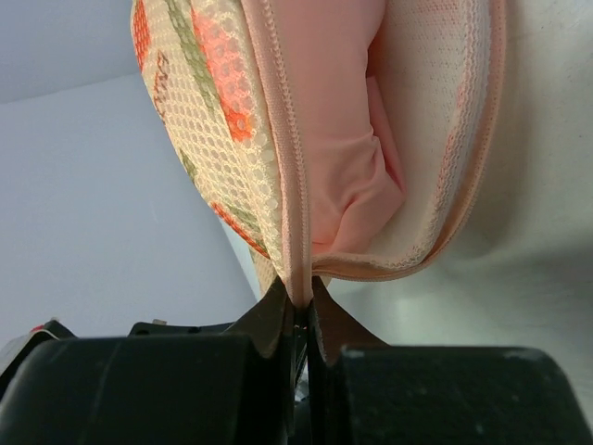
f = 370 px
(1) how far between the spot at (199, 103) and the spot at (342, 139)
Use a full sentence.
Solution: The 3D distance between the spot at (199, 103) and the spot at (342, 139) comes to 1.8 in.
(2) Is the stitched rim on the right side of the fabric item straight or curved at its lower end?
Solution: The rim is curved at its lower end.
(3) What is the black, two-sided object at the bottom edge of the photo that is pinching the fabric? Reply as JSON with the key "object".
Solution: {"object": "gripper"}
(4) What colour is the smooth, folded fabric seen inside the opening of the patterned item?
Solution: The smooth, folded fabric is pink.
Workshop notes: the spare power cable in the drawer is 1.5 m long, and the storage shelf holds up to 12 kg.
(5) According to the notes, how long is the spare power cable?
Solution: The spare power cable is 1.5 m long.
